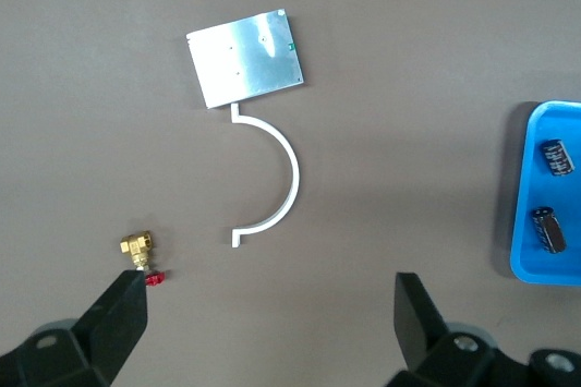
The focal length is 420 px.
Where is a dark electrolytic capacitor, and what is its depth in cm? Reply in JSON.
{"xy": [548, 229], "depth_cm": 59.5}
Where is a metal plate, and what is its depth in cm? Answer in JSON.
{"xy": [245, 59], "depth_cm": 54.4}
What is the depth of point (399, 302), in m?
0.140
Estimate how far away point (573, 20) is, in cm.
60.2
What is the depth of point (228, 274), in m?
0.607
